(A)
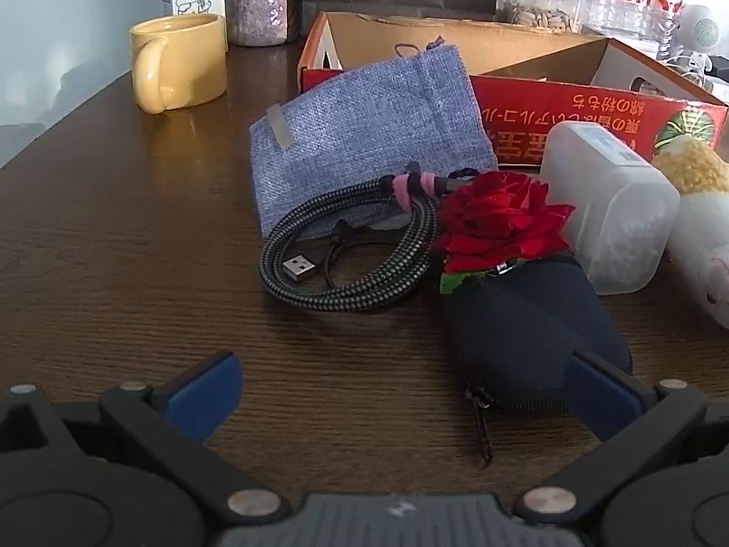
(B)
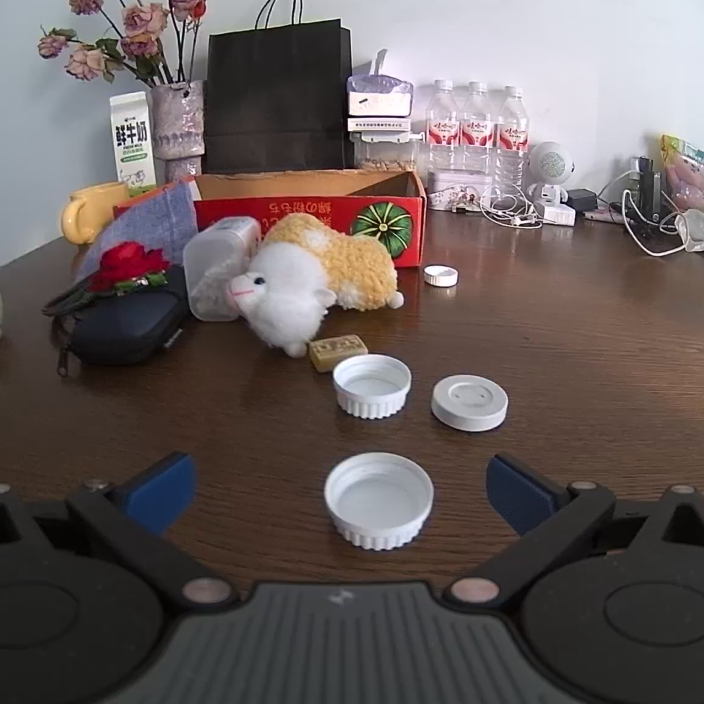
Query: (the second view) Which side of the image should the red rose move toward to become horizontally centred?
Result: right
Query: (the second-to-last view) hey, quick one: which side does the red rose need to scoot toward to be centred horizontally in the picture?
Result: left
